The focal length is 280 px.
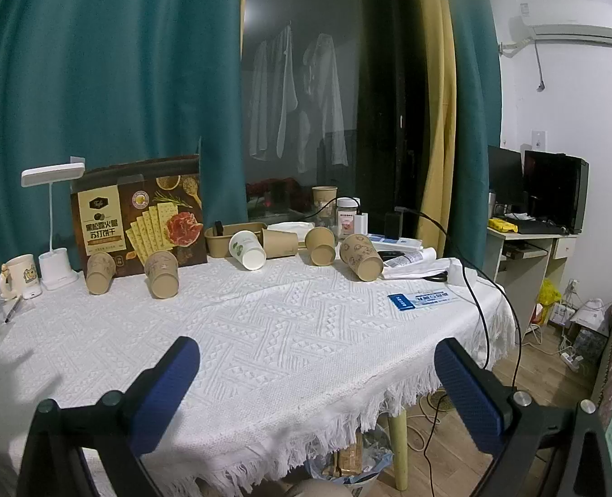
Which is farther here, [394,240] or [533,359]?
[533,359]

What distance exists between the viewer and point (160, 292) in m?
0.47

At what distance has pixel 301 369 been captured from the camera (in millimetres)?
307

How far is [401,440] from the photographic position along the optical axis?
0.56 meters

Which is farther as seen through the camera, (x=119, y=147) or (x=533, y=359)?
(x=533, y=359)

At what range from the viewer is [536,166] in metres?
1.26

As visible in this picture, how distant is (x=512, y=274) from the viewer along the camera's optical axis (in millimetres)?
1280

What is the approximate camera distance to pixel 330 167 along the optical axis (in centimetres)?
149.4

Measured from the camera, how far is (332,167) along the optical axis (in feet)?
4.92

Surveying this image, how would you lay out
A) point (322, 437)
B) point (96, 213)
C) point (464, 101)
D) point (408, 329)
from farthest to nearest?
point (464, 101)
point (96, 213)
point (408, 329)
point (322, 437)

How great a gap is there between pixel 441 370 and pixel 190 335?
1.183ft

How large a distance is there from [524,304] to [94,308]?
190.4 cm

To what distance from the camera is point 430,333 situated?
356 mm

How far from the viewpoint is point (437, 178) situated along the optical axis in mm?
995

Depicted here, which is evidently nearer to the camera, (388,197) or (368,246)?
(368,246)

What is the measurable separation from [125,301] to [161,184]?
27.3cm

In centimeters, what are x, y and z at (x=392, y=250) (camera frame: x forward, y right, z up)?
(66.0, 21.1, -0.5)

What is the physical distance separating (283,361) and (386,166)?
1142mm

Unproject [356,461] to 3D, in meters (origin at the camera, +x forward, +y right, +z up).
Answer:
(0.521, 0.119, -0.516)

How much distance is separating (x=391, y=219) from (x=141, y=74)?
0.79m

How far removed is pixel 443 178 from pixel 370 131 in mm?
473

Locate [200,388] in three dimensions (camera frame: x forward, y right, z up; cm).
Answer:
(27.0, -12.0, -15.6)

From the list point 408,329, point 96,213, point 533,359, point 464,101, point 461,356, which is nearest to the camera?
point 461,356
